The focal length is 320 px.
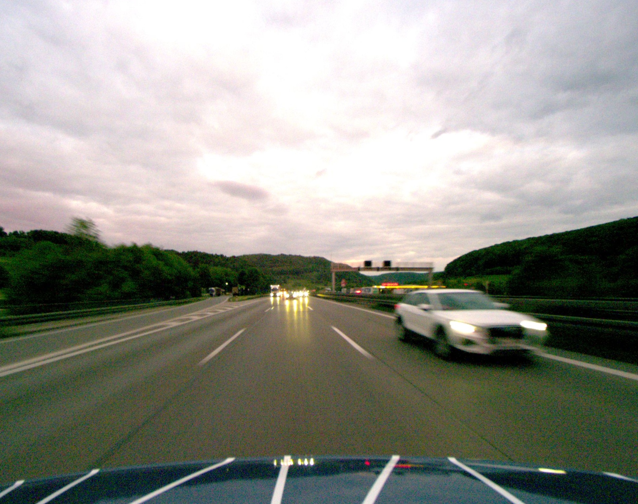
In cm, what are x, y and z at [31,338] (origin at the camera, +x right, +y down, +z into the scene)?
(-1191, 352, 1185)

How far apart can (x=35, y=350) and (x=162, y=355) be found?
4672 millimetres

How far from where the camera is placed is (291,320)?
17.7 metres

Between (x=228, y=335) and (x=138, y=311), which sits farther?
(x=138, y=311)

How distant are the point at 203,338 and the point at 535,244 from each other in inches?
2335

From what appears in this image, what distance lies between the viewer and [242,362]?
7.34 m

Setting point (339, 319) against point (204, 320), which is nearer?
point (339, 319)

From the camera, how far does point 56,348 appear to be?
368 inches

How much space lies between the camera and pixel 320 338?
1044 centimetres

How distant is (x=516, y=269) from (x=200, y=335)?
231ft

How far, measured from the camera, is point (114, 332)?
44.5 feet

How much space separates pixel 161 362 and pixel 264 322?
9762 millimetres

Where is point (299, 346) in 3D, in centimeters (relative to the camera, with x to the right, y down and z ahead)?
(-60, 284, 926)

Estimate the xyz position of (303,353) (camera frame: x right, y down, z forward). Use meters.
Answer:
(-0.43, 2.72, 8.29)

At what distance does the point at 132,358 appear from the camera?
7805mm

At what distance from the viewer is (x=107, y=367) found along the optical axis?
6.90 m

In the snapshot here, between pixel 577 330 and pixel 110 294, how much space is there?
43.7 m

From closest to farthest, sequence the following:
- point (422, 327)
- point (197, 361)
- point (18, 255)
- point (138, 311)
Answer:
point (197, 361), point (422, 327), point (138, 311), point (18, 255)

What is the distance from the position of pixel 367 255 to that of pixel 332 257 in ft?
22.2

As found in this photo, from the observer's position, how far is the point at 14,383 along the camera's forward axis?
5.49m

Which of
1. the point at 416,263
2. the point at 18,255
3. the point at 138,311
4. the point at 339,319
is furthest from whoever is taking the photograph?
the point at 416,263

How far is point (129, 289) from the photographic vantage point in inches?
1521

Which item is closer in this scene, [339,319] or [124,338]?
[124,338]
